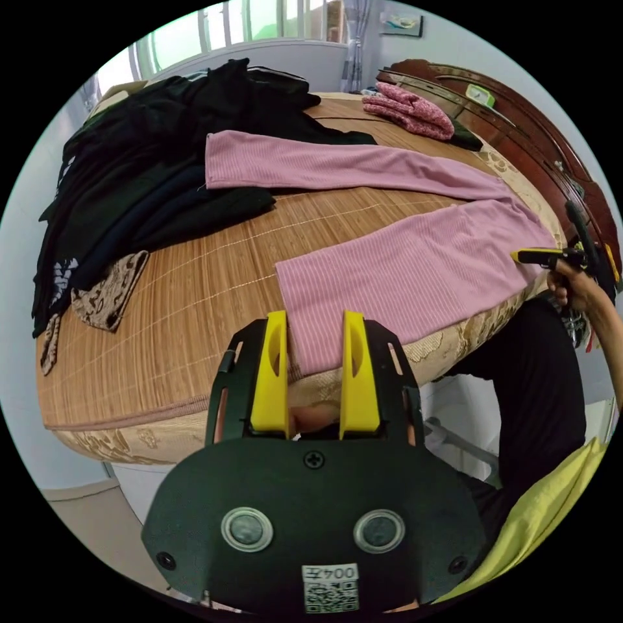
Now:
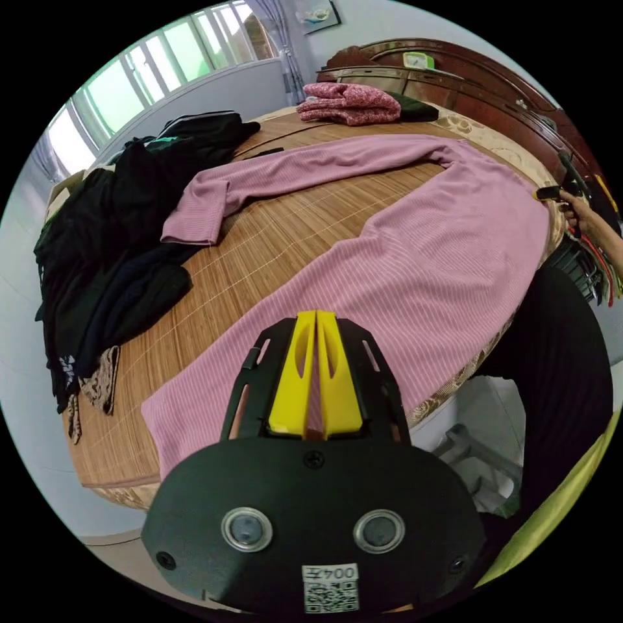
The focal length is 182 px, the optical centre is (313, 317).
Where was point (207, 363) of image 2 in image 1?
[307, 269]
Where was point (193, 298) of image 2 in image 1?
[276, 217]
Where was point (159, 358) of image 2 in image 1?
[223, 263]
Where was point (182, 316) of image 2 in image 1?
[261, 229]
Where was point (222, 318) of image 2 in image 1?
[317, 239]
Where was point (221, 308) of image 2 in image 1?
[314, 231]
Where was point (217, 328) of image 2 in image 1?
[311, 245]
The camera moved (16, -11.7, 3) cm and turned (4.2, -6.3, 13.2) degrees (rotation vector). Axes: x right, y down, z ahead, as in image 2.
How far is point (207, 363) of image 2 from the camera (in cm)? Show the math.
In image 1: (307, 269)
Lens distortion: too large to triangulate
Depth by eye ≈ 23.6 cm
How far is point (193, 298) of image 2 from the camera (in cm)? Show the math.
In image 1: (276, 217)
Lens distortion: too large to triangulate
Depth by eye ≈ 31.0 cm
